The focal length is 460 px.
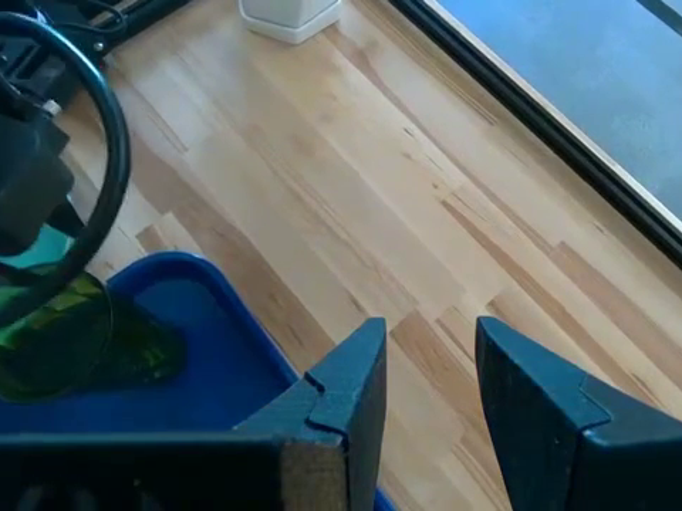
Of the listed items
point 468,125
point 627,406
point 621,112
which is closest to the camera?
point 627,406

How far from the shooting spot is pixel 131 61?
0.581m

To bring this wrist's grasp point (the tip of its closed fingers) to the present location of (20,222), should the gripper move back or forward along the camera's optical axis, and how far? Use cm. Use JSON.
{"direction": "forward", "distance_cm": 11.3}

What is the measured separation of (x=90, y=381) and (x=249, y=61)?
401 mm

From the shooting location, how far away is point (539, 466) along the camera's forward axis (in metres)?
0.069

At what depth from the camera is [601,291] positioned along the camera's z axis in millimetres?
448

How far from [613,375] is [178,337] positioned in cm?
42.4

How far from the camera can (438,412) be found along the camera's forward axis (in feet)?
1.407

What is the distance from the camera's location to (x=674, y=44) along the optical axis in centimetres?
152.7

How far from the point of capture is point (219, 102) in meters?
0.554

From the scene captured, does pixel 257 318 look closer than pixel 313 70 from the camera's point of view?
Yes

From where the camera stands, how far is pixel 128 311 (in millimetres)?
360

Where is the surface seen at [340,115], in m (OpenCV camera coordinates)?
(0.001, -0.161, 0.537)

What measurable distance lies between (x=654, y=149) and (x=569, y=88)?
0.346 meters

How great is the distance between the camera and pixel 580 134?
49.7 cm

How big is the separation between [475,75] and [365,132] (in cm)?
15.1

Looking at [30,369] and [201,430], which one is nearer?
[30,369]

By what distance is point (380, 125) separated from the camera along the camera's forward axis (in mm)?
528

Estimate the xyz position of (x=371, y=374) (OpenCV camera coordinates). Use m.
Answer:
(0.005, 0.020, 0.077)

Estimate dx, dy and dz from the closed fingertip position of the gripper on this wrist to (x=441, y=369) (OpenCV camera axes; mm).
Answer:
(75, 92, 333)

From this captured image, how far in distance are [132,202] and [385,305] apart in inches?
11.56

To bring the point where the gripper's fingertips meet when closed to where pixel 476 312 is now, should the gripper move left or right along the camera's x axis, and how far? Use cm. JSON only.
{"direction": "right", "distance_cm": 11.4}

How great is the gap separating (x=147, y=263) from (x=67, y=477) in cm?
47.2

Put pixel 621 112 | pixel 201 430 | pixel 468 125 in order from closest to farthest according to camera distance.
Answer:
pixel 201 430 → pixel 468 125 → pixel 621 112

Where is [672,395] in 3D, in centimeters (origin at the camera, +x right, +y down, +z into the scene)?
(32.1, 13.6, 41.2)

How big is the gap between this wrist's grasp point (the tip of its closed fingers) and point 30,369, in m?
0.308

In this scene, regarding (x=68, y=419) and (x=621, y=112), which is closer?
(x=68, y=419)
